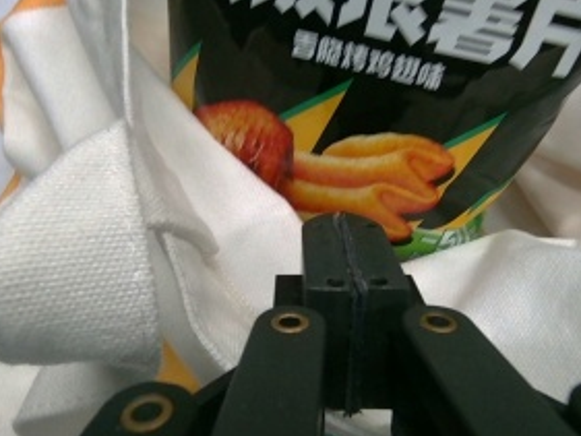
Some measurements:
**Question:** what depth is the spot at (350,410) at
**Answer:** 8.5 centimetres.

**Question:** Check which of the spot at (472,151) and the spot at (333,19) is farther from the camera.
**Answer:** The spot at (472,151).

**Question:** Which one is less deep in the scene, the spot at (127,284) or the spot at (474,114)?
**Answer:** The spot at (127,284).

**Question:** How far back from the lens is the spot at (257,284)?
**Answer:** 12.0 centimetres.

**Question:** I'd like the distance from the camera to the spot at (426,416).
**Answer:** 6.5 centimetres.

